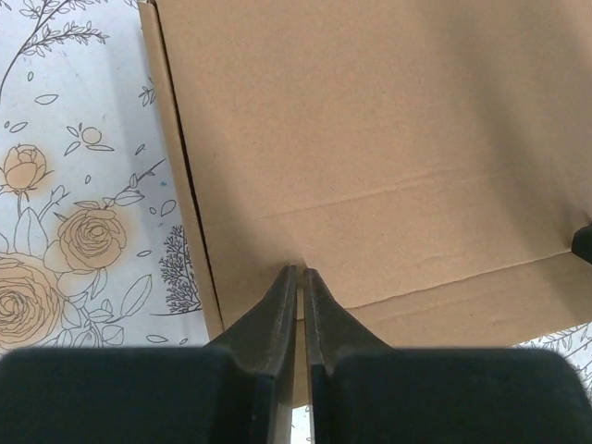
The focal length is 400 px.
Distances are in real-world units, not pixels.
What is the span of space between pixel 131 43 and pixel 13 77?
1.97 inches

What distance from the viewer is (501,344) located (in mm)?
158

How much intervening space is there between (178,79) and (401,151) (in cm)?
9.1

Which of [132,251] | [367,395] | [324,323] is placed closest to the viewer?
[367,395]

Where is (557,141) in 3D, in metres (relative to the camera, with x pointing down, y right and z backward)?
(-0.036, 0.115, -0.170)

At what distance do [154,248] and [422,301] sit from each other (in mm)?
115

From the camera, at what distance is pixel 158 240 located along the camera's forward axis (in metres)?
0.17

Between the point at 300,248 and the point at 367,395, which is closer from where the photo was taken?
the point at 367,395

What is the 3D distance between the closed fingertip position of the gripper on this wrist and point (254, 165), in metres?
0.05

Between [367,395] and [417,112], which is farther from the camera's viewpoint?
[417,112]

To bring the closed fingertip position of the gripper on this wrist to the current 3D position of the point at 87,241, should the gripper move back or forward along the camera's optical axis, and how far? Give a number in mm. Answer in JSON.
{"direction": "forward", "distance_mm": 21}

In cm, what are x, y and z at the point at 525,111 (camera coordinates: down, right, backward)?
(-4.8, 10.0, -16.9)

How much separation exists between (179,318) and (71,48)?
0.13 m

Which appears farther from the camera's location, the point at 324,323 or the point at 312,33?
the point at 312,33

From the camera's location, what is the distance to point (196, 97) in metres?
0.15

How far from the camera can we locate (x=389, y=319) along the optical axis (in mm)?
155

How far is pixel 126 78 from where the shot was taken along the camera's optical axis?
176mm

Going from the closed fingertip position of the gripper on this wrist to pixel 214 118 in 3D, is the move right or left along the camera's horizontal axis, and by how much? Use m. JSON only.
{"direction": "left", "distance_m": 0.033}

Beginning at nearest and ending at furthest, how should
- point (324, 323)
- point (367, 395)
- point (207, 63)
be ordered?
point (367, 395) < point (324, 323) < point (207, 63)

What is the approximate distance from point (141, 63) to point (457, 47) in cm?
13.7

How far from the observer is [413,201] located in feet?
0.53

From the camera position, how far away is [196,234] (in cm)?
14.9

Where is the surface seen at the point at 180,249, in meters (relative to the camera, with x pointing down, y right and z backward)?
(0.012, -0.050, -0.176)

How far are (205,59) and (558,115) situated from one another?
152mm

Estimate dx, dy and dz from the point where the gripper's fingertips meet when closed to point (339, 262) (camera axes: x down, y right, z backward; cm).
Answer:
(-0.5, 1.4, -0.5)

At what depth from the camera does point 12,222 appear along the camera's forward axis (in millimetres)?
167

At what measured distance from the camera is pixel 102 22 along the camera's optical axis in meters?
0.18
